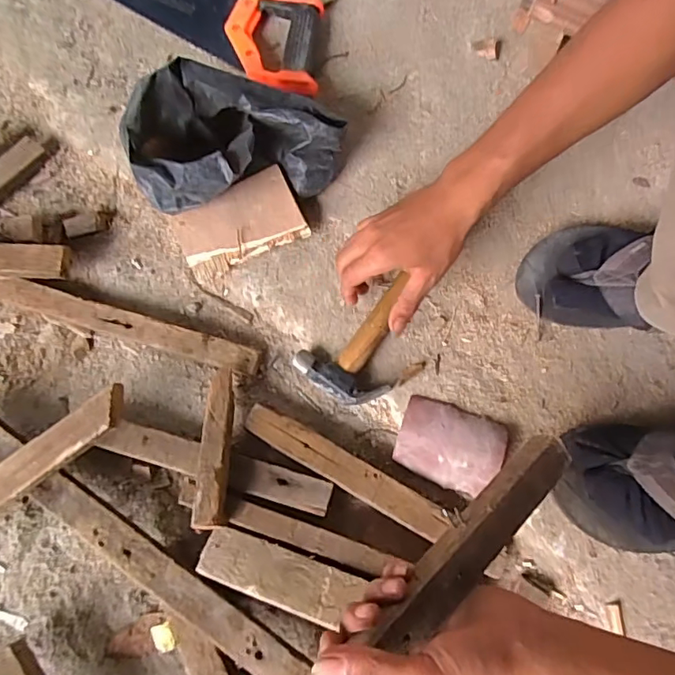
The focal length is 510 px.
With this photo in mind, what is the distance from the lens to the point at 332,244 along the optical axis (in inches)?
21.48

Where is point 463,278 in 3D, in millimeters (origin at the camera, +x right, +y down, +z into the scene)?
(134, -62, 526)

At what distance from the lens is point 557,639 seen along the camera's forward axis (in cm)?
28.0

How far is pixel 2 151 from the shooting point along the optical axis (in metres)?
0.599

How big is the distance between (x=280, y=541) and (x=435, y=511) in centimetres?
14.4

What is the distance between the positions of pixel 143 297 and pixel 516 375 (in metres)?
0.399

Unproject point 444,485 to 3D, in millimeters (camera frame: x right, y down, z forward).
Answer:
(104, 142, 489)

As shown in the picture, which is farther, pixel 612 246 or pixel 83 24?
pixel 83 24

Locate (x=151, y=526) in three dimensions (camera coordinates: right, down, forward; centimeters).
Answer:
(-17.5, 18.0, 50.8)

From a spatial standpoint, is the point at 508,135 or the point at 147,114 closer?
the point at 508,135

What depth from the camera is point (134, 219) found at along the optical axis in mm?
583

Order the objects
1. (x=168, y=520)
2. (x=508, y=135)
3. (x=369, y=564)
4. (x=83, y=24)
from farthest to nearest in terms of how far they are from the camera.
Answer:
(x=83, y=24) → (x=168, y=520) → (x=369, y=564) → (x=508, y=135)

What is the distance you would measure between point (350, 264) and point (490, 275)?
15.8cm

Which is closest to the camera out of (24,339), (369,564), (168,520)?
(369,564)

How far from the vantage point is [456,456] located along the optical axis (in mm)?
475

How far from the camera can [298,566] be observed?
0.459 meters

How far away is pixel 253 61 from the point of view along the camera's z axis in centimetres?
58.3

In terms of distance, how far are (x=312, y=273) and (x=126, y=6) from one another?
415 millimetres

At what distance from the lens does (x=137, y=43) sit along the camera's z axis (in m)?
0.622

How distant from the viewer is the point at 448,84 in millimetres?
586

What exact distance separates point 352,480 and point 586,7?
510 mm

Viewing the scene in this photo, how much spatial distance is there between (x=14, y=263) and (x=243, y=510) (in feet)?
1.102

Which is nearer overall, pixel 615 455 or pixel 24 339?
pixel 615 455
